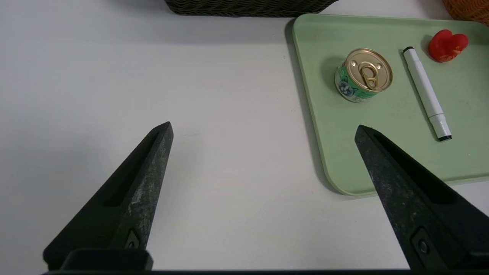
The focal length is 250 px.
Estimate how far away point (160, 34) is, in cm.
32.2
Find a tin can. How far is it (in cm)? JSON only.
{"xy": [364, 73], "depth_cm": 31.4}
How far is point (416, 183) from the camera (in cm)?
9.0
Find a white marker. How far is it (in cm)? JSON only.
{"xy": [435, 114], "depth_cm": 34.0}
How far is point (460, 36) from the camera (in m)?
0.365
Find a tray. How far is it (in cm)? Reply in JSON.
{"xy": [328, 34], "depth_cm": 37.3}
